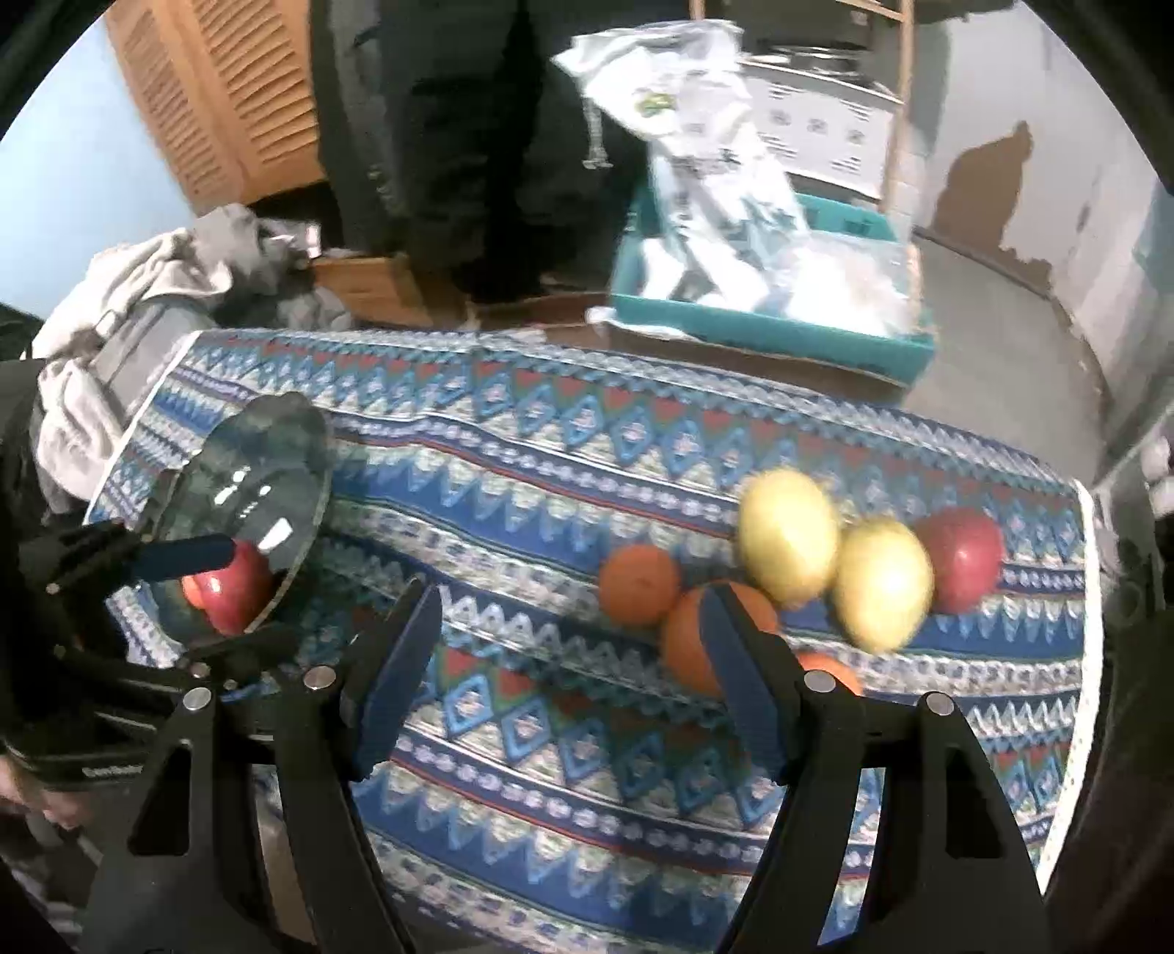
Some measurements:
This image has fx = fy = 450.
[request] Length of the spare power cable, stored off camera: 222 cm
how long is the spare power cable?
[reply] The spare power cable is 222 cm long.
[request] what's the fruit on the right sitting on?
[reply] It's on a table covered with a blue patterned cloth.
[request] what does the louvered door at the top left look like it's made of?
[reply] Wood, by the look of it
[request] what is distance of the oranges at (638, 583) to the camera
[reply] Its depth is about 234 millimetres.
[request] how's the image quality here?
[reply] Soft and a bit blurry, with blown-out highlights
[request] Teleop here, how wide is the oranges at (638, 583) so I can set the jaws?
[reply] It measures about 46 millimetres.
